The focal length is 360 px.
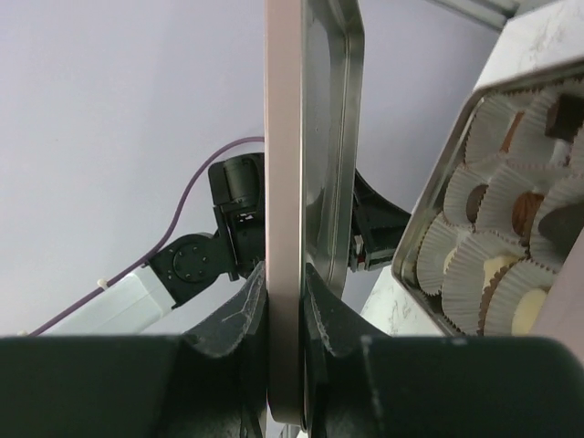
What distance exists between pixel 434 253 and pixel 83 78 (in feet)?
1.653

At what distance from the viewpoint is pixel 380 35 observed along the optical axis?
476 mm

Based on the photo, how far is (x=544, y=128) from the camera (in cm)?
24.6

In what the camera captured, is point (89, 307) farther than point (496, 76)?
No

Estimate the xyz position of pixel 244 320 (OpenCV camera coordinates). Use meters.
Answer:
(-0.011, 0.024, 0.085)

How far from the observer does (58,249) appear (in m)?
0.568

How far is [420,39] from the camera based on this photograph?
0.478 m

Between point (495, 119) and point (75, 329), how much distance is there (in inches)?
16.83

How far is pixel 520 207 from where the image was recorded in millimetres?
246

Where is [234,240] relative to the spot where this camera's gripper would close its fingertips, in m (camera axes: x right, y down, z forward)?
(-0.055, 0.000, 0.217)

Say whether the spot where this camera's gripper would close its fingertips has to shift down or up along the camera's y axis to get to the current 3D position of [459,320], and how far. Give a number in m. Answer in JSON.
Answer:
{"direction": "down", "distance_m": 0.052}

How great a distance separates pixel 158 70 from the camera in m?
0.489

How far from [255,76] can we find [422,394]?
51.3 centimetres

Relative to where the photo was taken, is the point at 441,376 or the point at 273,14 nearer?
the point at 441,376

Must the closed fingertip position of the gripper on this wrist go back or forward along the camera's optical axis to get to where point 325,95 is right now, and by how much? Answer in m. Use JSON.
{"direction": "forward", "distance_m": 0.026}

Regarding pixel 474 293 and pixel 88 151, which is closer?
pixel 474 293

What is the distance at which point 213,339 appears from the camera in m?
0.072

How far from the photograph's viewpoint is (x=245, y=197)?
36.5 cm

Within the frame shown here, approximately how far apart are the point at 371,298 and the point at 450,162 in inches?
9.66

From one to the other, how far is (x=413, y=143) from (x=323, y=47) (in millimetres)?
390

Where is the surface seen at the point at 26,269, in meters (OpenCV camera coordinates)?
(-0.431, 0.082, 0.577)

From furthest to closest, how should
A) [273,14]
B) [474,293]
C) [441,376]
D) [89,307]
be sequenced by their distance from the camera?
[89,307]
[474,293]
[273,14]
[441,376]

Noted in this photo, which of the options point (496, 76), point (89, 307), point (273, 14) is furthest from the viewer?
point (496, 76)

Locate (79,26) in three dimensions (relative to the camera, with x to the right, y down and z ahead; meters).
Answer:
(-0.280, -0.258, 0.470)

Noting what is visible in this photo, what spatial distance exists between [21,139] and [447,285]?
0.590 metres

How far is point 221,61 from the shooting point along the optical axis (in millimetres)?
486

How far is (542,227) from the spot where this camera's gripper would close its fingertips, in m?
0.171
